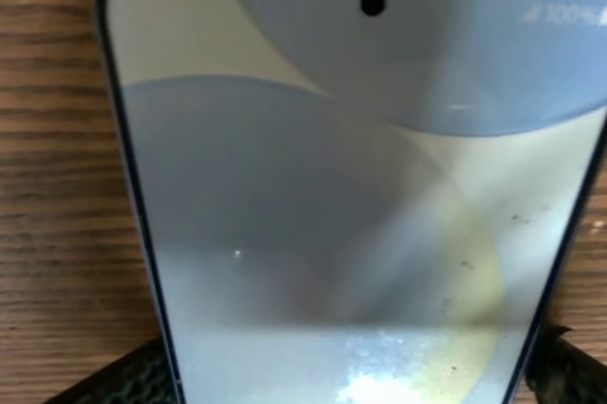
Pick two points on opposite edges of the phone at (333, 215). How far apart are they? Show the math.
Actual span ≈ 8.0 cm
Endpoints: (137, 215), (580, 215)
Apparent span = 580 - 137 = 443 px
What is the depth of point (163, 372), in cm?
8.6
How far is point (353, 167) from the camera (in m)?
0.067
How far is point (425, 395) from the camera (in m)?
0.095
